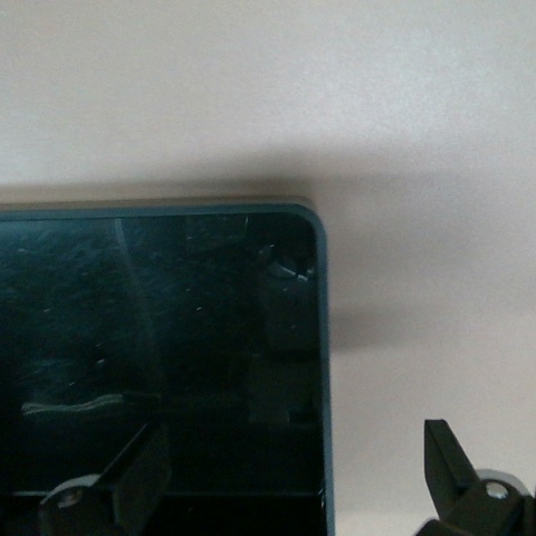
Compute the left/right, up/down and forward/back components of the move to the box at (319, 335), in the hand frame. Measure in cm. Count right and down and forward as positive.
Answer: (+0.8, -0.5, +11.2)
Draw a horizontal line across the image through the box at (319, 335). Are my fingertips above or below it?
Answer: below
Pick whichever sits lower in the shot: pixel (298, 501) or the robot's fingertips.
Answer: pixel (298, 501)
